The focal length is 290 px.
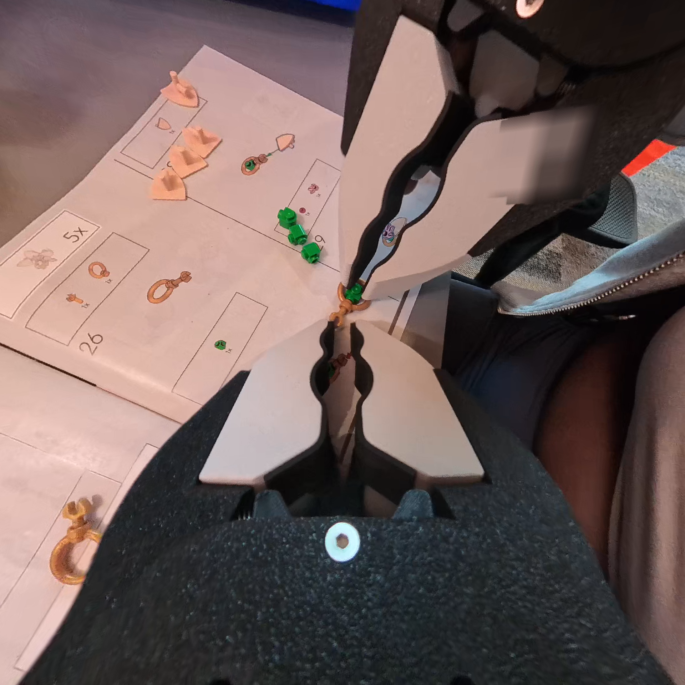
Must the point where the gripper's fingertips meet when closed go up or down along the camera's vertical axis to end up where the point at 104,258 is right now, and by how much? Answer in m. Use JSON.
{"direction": "up", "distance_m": 0.030}

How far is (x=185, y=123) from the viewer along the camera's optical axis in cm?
15.7

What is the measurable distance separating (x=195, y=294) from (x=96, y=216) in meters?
0.06

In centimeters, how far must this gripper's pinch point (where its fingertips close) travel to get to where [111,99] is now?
17.2

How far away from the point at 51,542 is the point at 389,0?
0.707 feet

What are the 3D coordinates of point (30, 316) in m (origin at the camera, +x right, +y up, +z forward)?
(-0.133, 0.011, 0.123)

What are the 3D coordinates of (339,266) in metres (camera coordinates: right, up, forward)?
(-0.002, 0.041, 0.154)

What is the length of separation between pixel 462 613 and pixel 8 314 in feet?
0.60

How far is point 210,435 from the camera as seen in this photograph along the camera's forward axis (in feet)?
0.24

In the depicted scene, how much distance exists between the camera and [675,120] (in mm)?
150

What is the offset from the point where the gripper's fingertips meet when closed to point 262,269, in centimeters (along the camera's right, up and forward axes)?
(-4.1, 2.8, 0.2)

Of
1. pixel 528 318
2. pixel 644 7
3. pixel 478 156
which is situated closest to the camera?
pixel 644 7

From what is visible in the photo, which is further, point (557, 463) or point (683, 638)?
point (557, 463)

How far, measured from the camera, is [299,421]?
0.08 m

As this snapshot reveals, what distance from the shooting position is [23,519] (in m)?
0.11

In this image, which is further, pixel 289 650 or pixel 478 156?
pixel 478 156

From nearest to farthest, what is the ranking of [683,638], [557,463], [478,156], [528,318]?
[478,156] → [683,638] → [557,463] → [528,318]

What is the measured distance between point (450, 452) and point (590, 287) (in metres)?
0.20

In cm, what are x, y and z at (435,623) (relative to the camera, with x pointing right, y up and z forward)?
(1.3, -4.0, 4.1)

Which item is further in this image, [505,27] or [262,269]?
[262,269]

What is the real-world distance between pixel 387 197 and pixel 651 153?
1.39 meters

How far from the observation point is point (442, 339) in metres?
0.16

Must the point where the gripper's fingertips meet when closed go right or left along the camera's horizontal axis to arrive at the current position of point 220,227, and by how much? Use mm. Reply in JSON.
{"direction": "left", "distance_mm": 63}

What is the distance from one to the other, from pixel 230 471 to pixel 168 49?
0.23 metres

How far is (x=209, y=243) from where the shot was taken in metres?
0.14

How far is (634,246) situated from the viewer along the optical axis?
0.583 feet

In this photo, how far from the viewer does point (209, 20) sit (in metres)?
0.18
